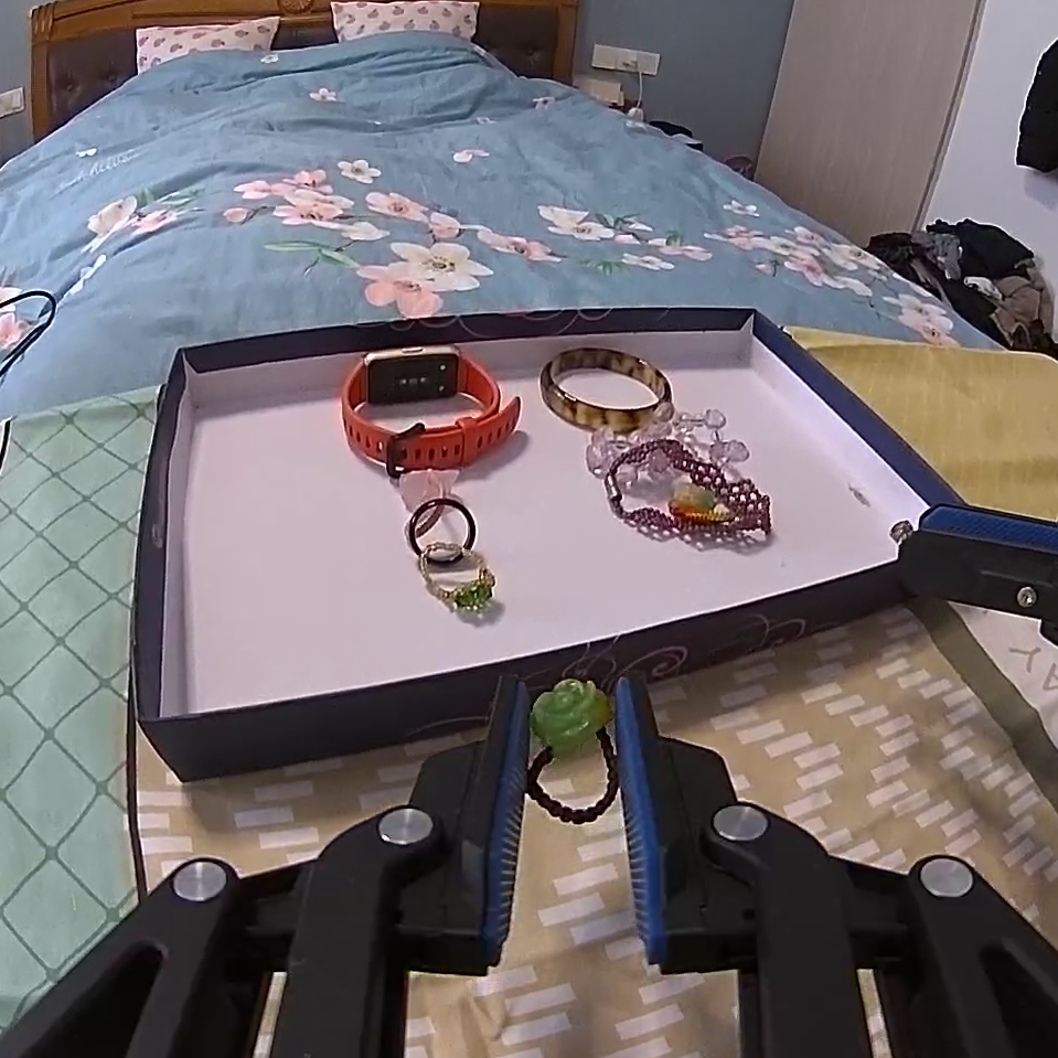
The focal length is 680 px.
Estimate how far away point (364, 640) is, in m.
0.20
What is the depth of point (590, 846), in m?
0.16
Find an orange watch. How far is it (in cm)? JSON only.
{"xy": [397, 376], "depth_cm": 28.0}
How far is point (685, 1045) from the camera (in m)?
0.12
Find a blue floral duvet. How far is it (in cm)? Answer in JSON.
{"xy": [238, 192], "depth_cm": 61.8}
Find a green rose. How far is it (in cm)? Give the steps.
Location: (569, 715)
Edges: (546, 693), (594, 740)
Size in pixels = √((594 - 546)² + (740 - 693)²) = 67 px
Physical size ≈ 1.3 cm
Distance from the camera = focal length · physical size / size in pixels = 680 · 1.3 / 67 = 13.2 cm
